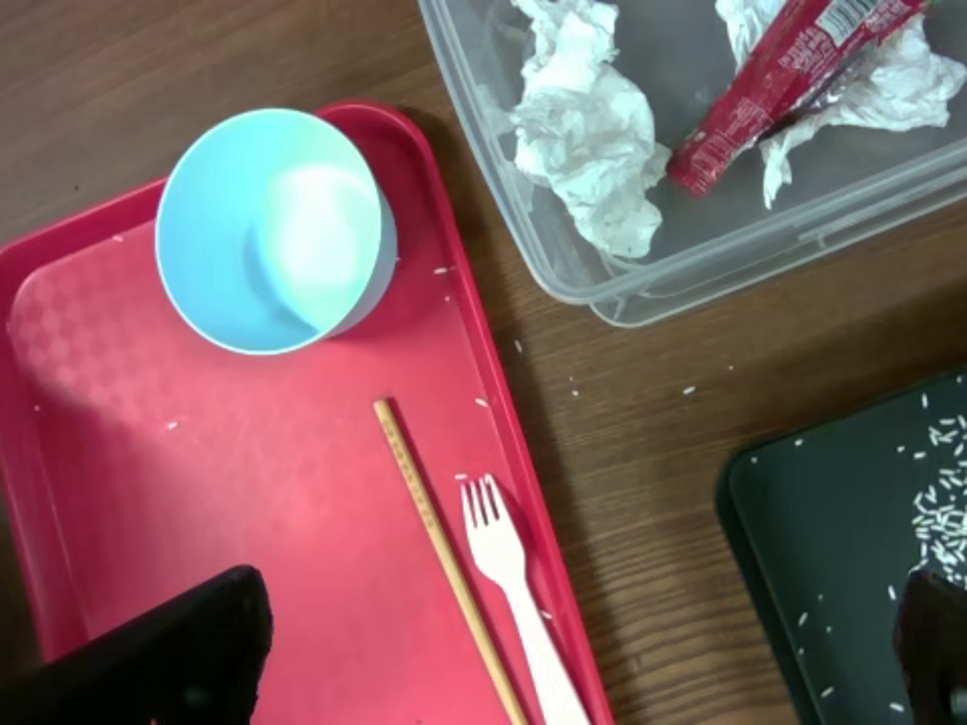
Fingertip proximity: the red tray @ <196, 462> or the red sachet wrapper @ <822, 29>?
A. the red sachet wrapper
B. the red tray
Answer: A. the red sachet wrapper
Depth reading at the tissue @ <591, 154>?
A. 50.9 cm
B. 16.9 cm
C. 29.3 cm
Answer: C. 29.3 cm
Say whether I should move up or down, in my camera's view, to point at the tissue @ <591, 154>.
A. down
B. up
Answer: B. up
Would a move to the left bring the gripper in line with the chopstick @ <383, 411>?
A. No
B. Yes
Answer: B. Yes
Estimate the left/right move needed to align the gripper with the bowl @ <277, 224>.
A. right: 17.0 cm
B. left: 17.0 cm
Answer: B. left: 17.0 cm
